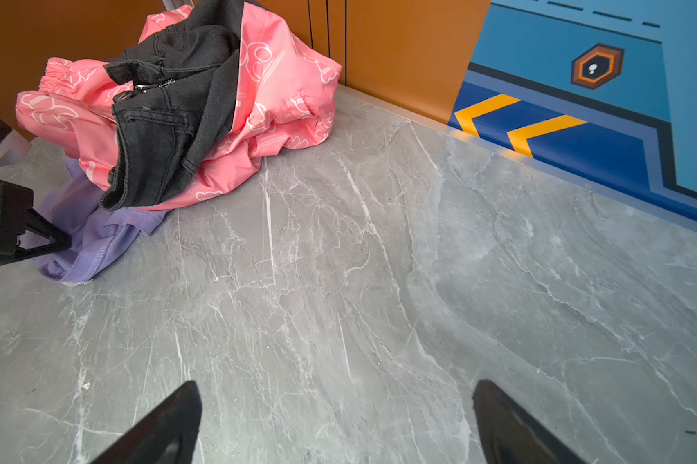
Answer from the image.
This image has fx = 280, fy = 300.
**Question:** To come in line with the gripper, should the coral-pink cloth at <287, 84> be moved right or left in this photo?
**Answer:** right

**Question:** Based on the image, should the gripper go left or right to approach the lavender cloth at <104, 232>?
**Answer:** left

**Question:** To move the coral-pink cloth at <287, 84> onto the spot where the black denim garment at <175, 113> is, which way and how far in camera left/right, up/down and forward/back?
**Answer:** left 115 millimetres, down 37 millimetres, back 17 millimetres

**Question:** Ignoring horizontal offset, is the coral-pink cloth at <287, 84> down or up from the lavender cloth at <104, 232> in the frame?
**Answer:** up

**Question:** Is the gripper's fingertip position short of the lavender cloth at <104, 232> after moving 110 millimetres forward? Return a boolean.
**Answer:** true

